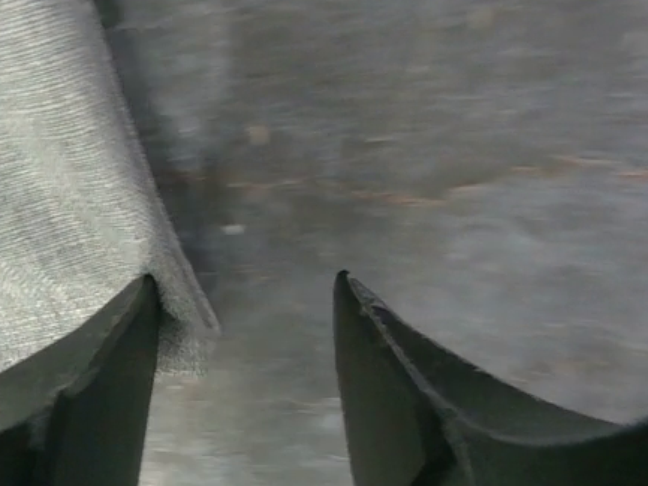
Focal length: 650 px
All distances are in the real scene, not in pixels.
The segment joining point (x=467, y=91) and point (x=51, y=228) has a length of 4 in.
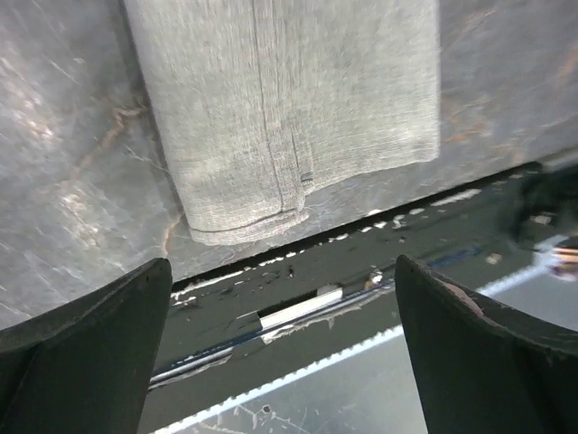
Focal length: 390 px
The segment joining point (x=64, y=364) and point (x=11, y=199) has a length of 6 in.
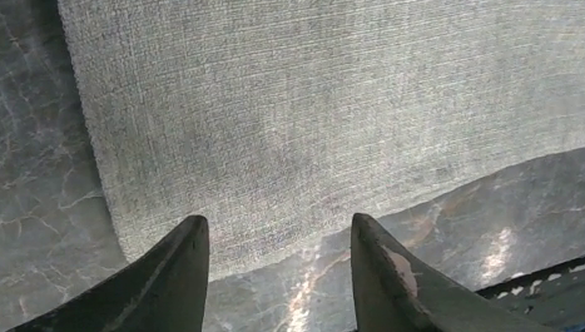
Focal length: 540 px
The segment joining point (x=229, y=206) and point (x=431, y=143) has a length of 3 in.
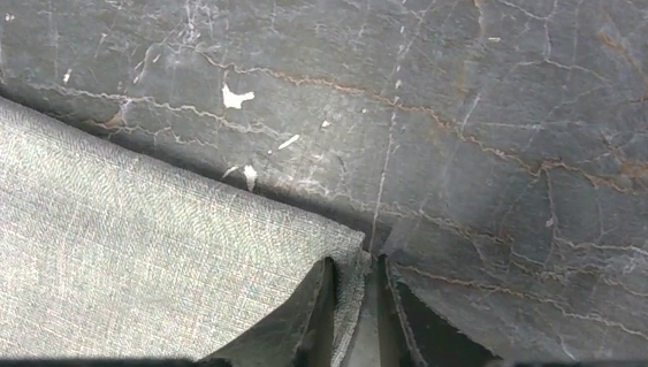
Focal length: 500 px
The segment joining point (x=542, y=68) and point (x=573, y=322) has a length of 3 in.
